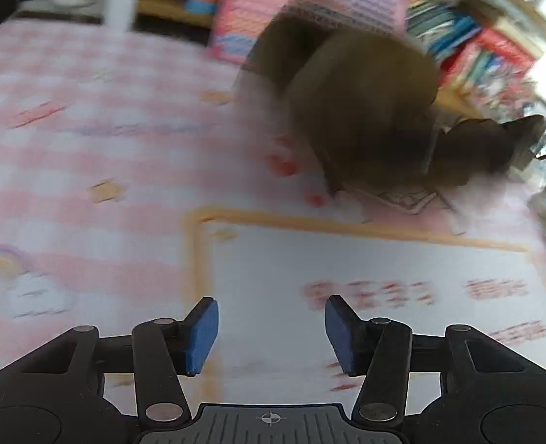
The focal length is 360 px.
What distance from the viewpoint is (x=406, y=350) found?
8.2cm

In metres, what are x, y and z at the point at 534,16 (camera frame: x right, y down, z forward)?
(0.554, -0.432, 0.535)

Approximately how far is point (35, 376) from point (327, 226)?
272 mm

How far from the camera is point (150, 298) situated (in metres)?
0.21

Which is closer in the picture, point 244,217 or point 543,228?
point 244,217

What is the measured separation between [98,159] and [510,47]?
0.85m

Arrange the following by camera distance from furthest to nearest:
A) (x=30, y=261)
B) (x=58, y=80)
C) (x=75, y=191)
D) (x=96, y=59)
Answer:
(x=96, y=59), (x=58, y=80), (x=75, y=191), (x=30, y=261)

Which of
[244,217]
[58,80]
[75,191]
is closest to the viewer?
[75,191]

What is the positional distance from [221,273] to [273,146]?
0.563ft

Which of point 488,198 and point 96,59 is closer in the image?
point 96,59

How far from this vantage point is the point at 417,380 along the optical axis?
23.6cm

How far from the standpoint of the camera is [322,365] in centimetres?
22.2

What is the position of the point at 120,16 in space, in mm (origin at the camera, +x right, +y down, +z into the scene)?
(-221, -297, 440)

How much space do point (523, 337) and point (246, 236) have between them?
0.31m

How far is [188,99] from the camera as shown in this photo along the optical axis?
37.5 cm

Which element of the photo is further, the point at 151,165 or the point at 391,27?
the point at 391,27

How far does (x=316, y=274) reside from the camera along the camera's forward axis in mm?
273

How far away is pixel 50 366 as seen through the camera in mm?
74

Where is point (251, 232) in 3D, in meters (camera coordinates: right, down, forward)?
(-0.016, 0.008, 0.278)

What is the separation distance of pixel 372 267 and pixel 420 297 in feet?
0.17

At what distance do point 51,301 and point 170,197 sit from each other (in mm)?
122

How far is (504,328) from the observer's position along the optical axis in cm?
30.8

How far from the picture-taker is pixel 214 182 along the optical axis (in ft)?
0.99
